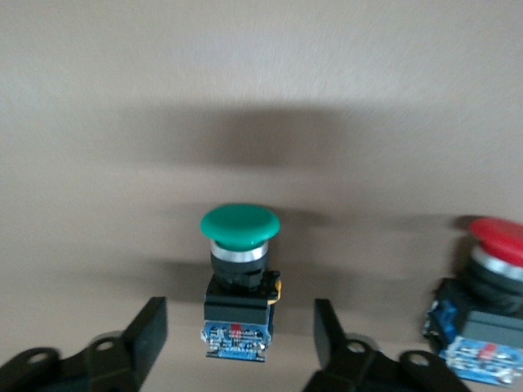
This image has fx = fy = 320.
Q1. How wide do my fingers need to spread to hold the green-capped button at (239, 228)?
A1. Around 38 mm across.

